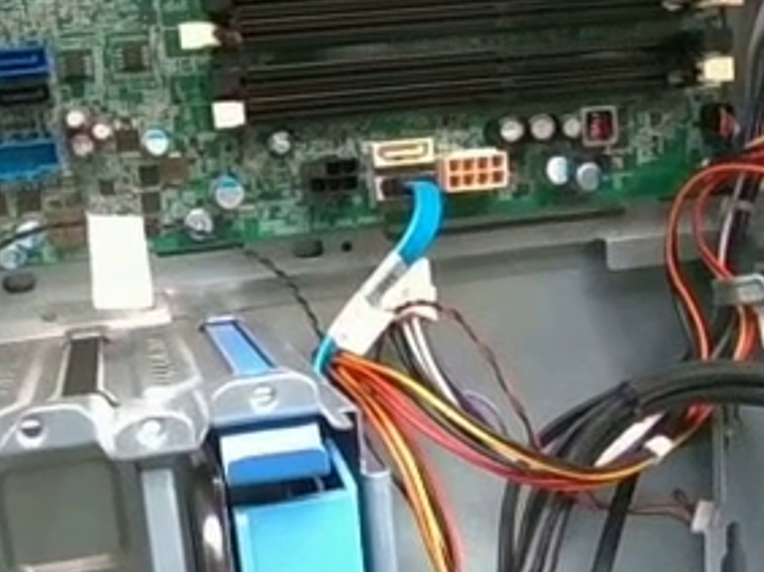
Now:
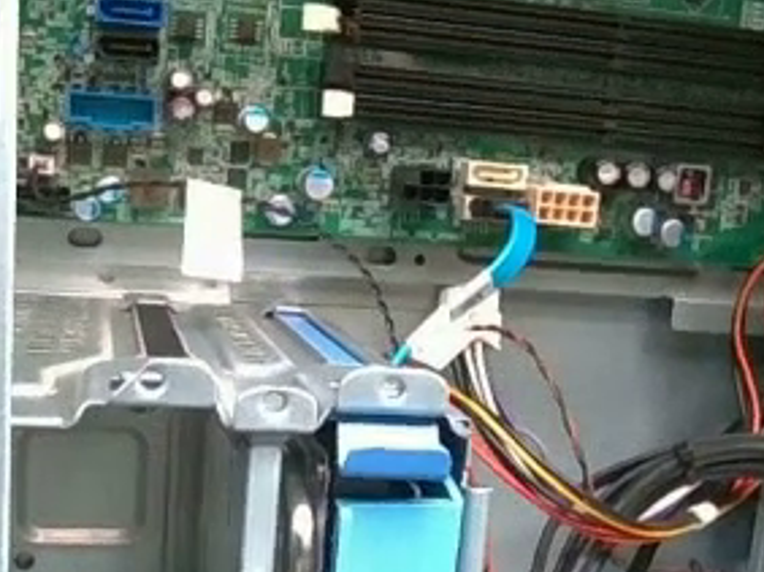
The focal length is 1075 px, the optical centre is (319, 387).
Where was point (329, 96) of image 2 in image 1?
[218, 108]
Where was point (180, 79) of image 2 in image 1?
[75, 118]
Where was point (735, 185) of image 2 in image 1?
[645, 118]
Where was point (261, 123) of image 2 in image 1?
[163, 145]
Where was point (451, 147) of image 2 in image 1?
[355, 133]
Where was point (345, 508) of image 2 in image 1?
[241, 515]
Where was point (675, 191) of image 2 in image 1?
[584, 135]
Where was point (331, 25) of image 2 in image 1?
[209, 40]
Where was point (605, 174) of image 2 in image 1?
[509, 132]
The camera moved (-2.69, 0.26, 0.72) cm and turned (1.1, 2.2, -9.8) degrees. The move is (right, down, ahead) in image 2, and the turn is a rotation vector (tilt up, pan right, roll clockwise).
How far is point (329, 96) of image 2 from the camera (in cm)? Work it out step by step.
In image 1: (218, 108)
Lens distortion: small
Without the rotation = (218, 108) rotated by (-1.1, -2.2, 9.8) degrees = (224, 112)
Disparity in x = 224 - 329 = -105 px
Pixels from centre = 224 - 319 = -95 px
Depth = (focal length · move right - pixels from centre · move ahead) / disparity = (1075 · (-2.69) - (-95) · 0.72) / (-105) = (-2891.75 - (-68.4)) / (-105) = -2823.35 / (-105) = 26.9 cm
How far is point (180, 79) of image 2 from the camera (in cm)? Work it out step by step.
In image 1: (75, 118)
Lens distortion: small
Without the rotation = (75, 118) rotated by (-1.1, -2.2, 9.8) degrees = (81, 96)
Disparity in x = 81 - 180 = -99 px
Pixels from centre = 81 - 319 = -238 px
Depth = (focal length · move right - pixels from centre · move ahead) / disparity = (1075 · (-2.69) - (-238) · 0.72) / (-99) = (-2891.75 - (-171.36)) / (-99) = -2720.39 / (-99) = 27.5 cm
